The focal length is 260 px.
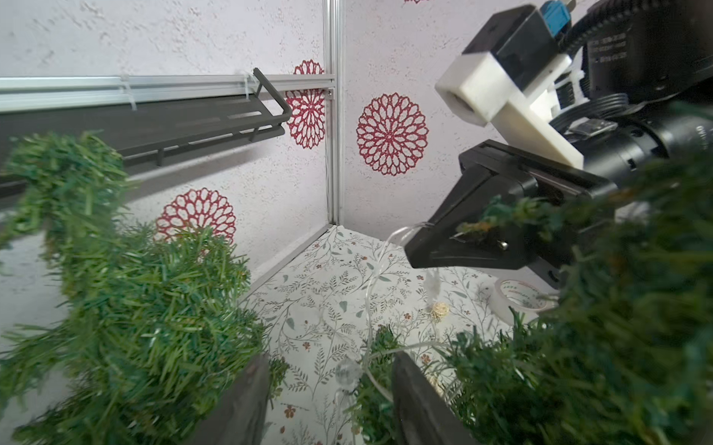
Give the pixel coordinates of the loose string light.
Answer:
(347,373)

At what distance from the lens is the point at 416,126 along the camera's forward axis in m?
0.68

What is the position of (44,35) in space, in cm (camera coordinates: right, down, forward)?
(-33.1, -18.8, 24.0)

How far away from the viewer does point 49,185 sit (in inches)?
5.00

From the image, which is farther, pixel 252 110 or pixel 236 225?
pixel 236 225

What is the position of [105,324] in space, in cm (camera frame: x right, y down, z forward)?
(-16.6, 6.3, 15.5)

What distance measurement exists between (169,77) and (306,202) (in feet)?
1.48

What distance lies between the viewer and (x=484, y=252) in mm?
178

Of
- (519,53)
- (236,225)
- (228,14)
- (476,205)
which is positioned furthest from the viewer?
(236,225)

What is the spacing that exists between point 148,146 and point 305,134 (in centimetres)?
45.3

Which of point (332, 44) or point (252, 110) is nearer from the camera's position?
point (252, 110)

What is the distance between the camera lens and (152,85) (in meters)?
0.33

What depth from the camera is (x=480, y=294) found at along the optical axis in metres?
0.60

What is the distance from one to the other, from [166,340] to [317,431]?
0.922 ft

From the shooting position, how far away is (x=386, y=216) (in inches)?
32.81

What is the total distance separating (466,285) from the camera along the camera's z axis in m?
0.62

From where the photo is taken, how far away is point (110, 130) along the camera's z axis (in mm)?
262

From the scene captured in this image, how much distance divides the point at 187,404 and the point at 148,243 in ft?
0.39
